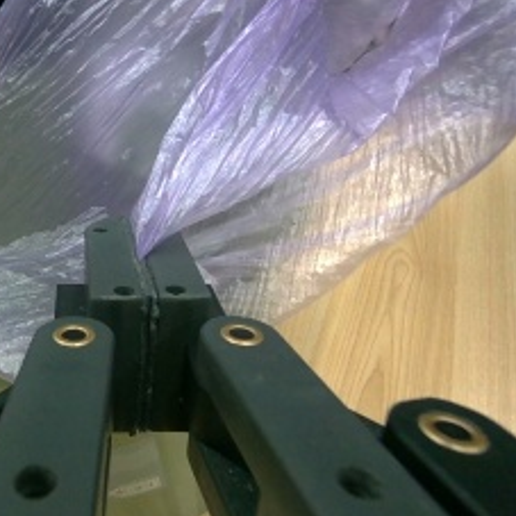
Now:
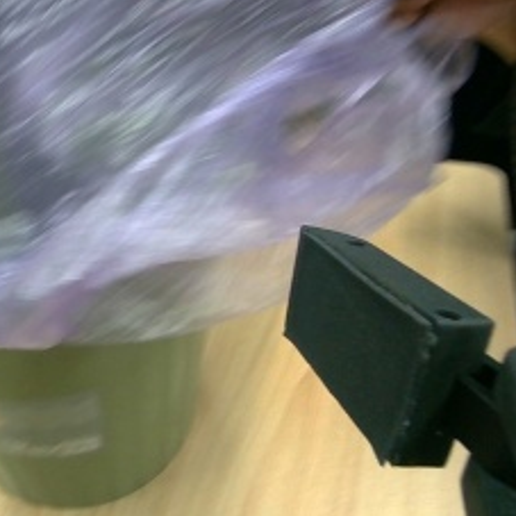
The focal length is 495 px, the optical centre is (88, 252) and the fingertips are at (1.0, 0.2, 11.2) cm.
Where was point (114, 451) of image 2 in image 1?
[173, 490]
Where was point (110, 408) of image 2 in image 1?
[165, 451]
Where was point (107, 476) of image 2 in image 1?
[172, 512]
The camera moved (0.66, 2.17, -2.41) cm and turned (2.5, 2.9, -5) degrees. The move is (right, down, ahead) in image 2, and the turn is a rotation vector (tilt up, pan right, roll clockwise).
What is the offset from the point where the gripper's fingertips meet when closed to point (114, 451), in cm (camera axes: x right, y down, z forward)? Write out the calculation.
Same point in image 1: (173, 490)
Lens distortion: small
Without the rotation = (173, 490) rotated by (-2.5, -2.9, 5) degrees = (127, 521)
Shift in y = 521 - 451 = 70 px
Pixels from centre = 521 - 252 = 269 px
Depth = (focal length * move down - pixels from centre * move ahead) / shift = (495 * 2.17 - 269 * (-2.41)) / 70 = (1074.15 - (-648.29)) / 70 = 1722.44 / 70 = 24.6 cm
Right of the camera = (x - centre x) * depth / focal length = (114 - 88) * 24.6 / 495 = 1.3 cm
Down from the camera = (y - centre y) * depth / focal length = (451 - 252) * 24.6 / 495 = 9.9 cm
Offset = (right, down, depth) - fingertips = (1.3, 9.9, 24.6) - (1.0, 0.2, 11.2) = (0.3, 9.7, 13.4) cm
Would the fingertips close on that exact spot? no
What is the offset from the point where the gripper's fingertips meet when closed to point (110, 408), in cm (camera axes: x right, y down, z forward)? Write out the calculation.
Same point in image 1: (165, 451)
Lens distortion: small
Without the rotation = (165, 451) rotated by (-2.5, -2.9, 5) degrees = (122, 480)
Shift in y = 480 - 408 = 72 px
Pixels from centre = 480 - 252 = 228 px
Depth = (focal length * move down - pixels from centre * move ahead) / shift = (495 * 2.17 - 228 * (-2.41)) / 72 = (1074.15 - (-549.48)) / 72 = 1623.63 / 72 = 22.6 cm
Right of the camera = (x - centre x) * depth / focal length = (110 - 88) * 22.6 / 495 = 1.0 cm
Down from the camera = (y - centre y) * depth / focal length = (408 - 252) * 22.6 / 495 = 7.1 cm
Offset = (right, down, depth) - fingertips = (1.0, 7.1, 22.6) - (1.0, 0.2, 11.2) = (0.0, 6.9, 11.4) cm
Would the fingertips close on that exact spot? no
